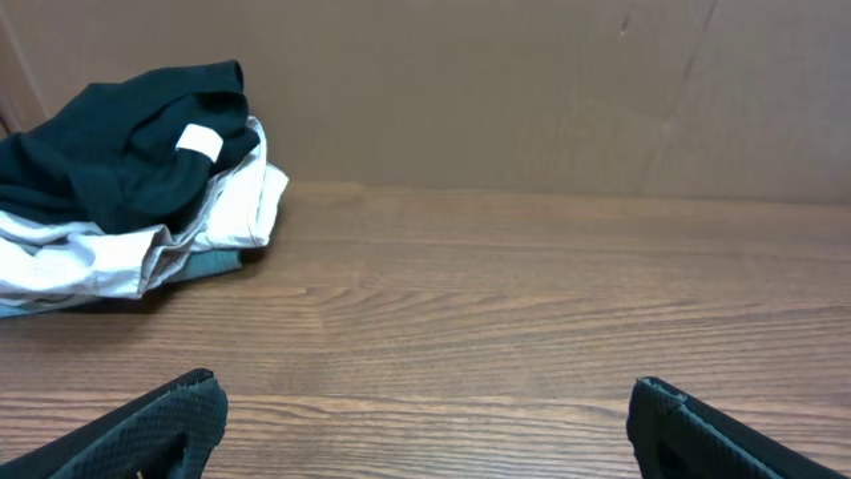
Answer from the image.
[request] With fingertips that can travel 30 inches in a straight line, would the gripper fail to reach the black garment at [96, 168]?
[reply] no
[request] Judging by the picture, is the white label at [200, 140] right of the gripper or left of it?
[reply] left
